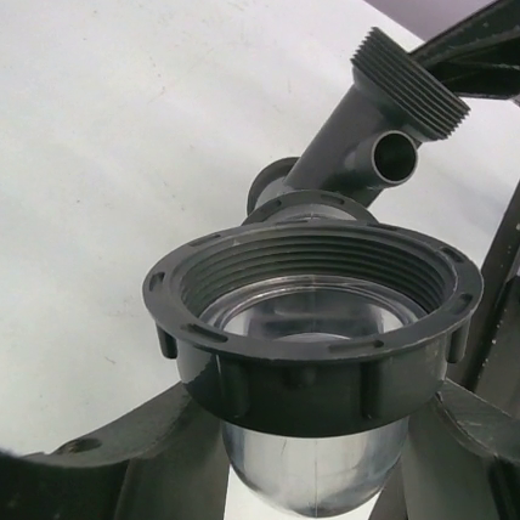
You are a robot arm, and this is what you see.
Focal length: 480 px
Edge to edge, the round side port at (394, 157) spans 2 cm.
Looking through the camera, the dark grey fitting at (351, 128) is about 22 cm away.
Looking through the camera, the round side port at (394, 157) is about 21 cm away.
